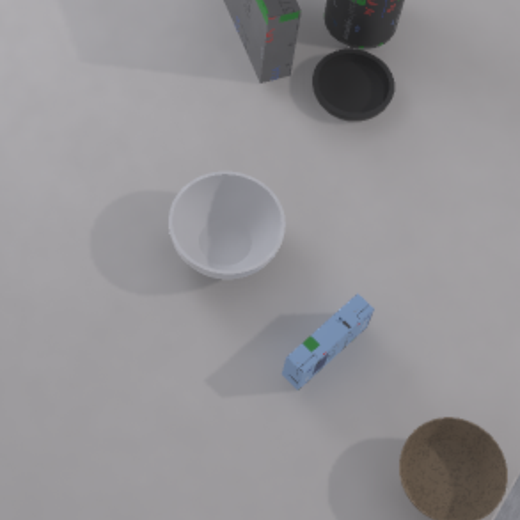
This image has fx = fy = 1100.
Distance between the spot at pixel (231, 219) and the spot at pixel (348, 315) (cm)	13.5
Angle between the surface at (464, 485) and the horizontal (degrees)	0
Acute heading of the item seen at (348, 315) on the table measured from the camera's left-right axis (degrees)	44
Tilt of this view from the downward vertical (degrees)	27
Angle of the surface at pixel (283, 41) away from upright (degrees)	0
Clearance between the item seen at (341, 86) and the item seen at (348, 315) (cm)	17.5
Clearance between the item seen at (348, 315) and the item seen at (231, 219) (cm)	6.6
